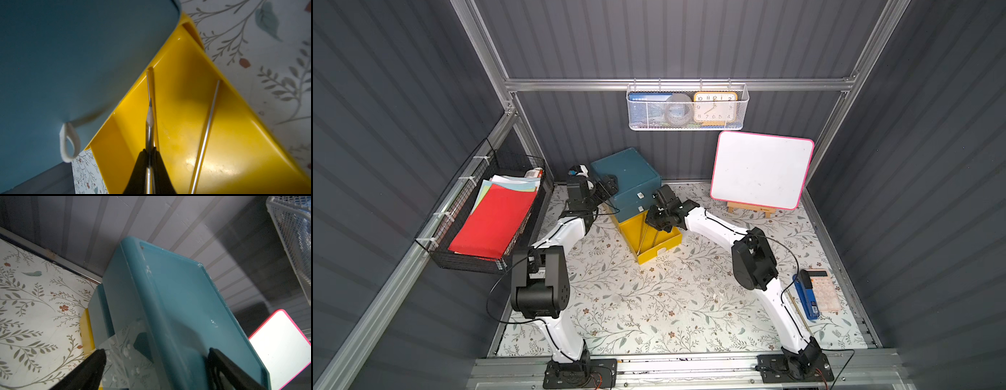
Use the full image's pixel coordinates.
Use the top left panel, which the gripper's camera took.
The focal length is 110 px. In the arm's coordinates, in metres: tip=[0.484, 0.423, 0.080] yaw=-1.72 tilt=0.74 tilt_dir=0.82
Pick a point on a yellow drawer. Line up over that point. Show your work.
Yellow drawer: at (227, 134)
Going straight down, the gripper lands at: (178, 134)
Error right in the image ≈ 0.051 m
Error up in the image ≈ 0.011 m
Image right, in the arm's axes = (cos(yaw), sin(yaw)) = (cos(-1.72), sin(-1.72)) = (-0.149, -0.989)
Image up, in the arm's axes = (-sin(yaw), cos(yaw)) = (0.989, -0.149)
Move = error right × image right + error up × image up = 0.051 × (-0.149, -0.989) + 0.011 × (0.989, -0.149) = (0.003, -0.052) m
Target = tip + move = (0.484, 0.423) + (0.003, -0.052) = (0.487, 0.371) m
Distance to move = √(0.003² + (-0.052)²) = 0.052 m
Already lined up (within 0.02 m)? 0.052 ≥ 0.02, so no
